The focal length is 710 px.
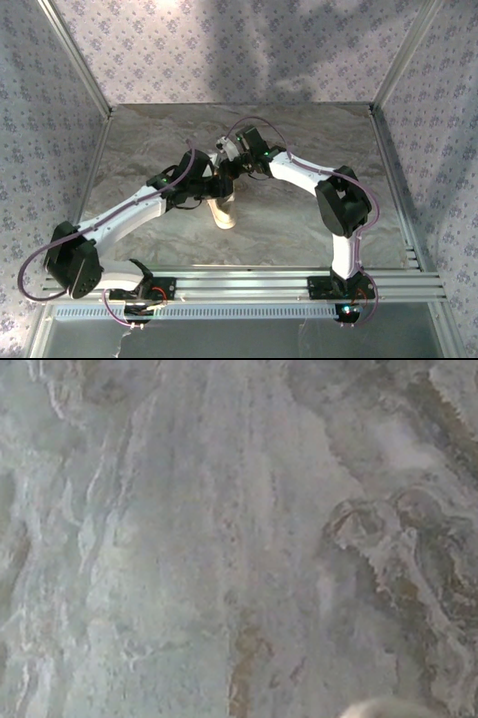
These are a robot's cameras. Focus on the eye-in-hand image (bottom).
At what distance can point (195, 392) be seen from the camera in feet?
1.25

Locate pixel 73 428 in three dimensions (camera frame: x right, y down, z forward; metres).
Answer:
(-0.092, -0.062, 0.441)

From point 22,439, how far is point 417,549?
11.83 inches

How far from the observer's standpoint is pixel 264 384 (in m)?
0.35

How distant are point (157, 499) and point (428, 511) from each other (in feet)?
0.50

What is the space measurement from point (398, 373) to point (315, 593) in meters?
0.10

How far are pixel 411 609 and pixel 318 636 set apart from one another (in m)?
0.04

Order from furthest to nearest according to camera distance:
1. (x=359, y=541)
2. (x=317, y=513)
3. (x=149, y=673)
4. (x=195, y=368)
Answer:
(x=195, y=368) > (x=149, y=673) > (x=317, y=513) > (x=359, y=541)

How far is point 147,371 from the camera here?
41.6 centimetres

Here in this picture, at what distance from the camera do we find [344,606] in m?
0.26

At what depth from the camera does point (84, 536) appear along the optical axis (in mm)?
390

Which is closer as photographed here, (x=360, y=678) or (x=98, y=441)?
(x=360, y=678)

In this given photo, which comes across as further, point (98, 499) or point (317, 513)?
point (98, 499)

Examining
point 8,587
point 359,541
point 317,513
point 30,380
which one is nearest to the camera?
point 359,541

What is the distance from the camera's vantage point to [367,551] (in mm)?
267

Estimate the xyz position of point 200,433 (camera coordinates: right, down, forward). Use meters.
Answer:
(-0.017, -0.050, 0.363)

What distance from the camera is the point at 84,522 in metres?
0.40

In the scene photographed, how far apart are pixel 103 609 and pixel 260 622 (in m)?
0.10

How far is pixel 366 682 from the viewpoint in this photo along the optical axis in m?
0.24

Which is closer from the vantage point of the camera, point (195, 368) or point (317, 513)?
point (317, 513)

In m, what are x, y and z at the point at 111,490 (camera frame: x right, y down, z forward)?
(-0.064, -0.024, 0.391)

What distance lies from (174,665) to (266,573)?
5.6 centimetres

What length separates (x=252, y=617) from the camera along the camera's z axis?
0.29 meters
